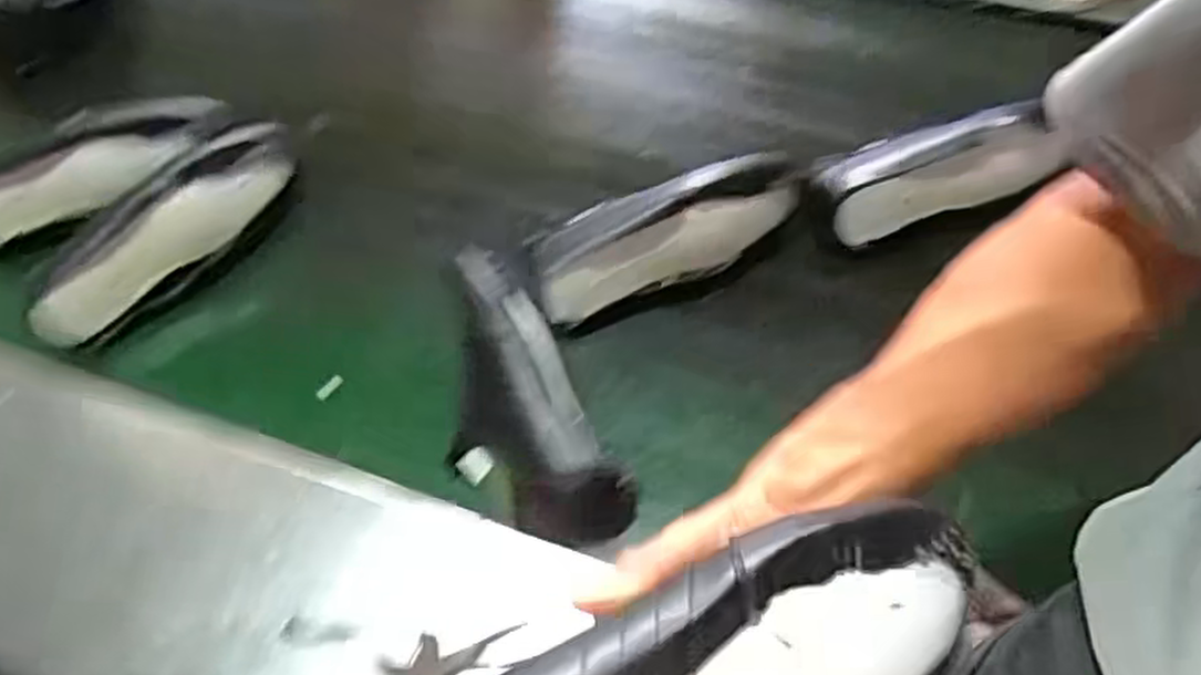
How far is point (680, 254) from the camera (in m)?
0.745
